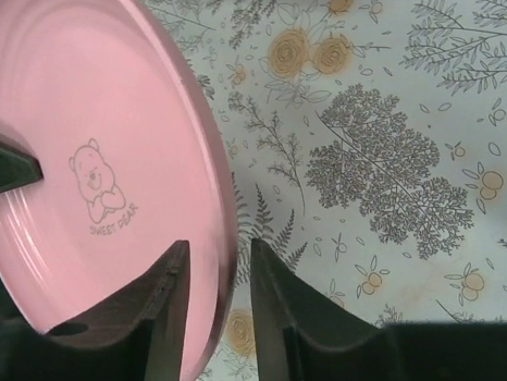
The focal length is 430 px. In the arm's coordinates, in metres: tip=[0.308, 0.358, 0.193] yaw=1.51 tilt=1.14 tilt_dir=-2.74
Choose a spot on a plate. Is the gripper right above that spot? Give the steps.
Plate: at (64, 69)
Going straight down, the gripper lands at: (411, 238)
Offset right in the picture ≈ -0.081 m
Offset up in the picture ≈ 0.079 m
Picture right, in the arm's axes = (cos(yaw), sin(yaw)) = (cos(1.51), sin(1.51)) = (0.061, 0.998)
Picture up, in the arm's axes = (-sin(yaw), cos(yaw)) = (-0.998, 0.061)
Move = offset right × picture right + offset up × picture up = -0.081 × (0.061, 0.998) + 0.079 × (-0.998, 0.061) = (-0.084, -0.076) m
Goal = tip + move = (0.308, 0.358) + (-0.084, -0.076) = (0.224, 0.282) m
Distance to move = √((-0.084)² + (-0.076)²) = 0.113 m
Lined up (within 0.02 m)? 0.113 ≥ 0.02, so no
